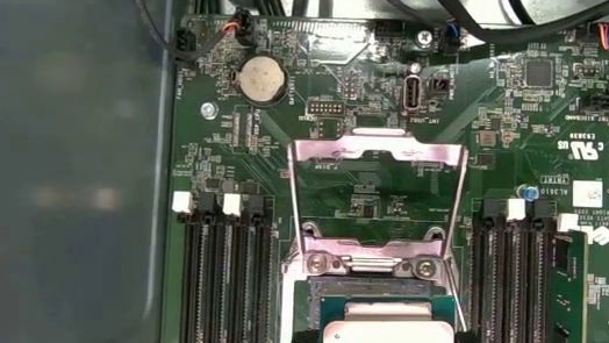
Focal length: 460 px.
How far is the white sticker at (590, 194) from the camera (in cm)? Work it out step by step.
Physical span ≈ 1.3 cm
Edge pixels: (573, 194), (602, 194)
Apparent span = 602 - 573 = 29 px
Depth = focal length × physical span / apparent span = 460 × 1.3 / 29 = 20.6 cm
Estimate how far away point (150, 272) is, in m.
0.193
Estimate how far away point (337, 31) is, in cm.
20.7
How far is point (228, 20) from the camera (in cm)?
18.8
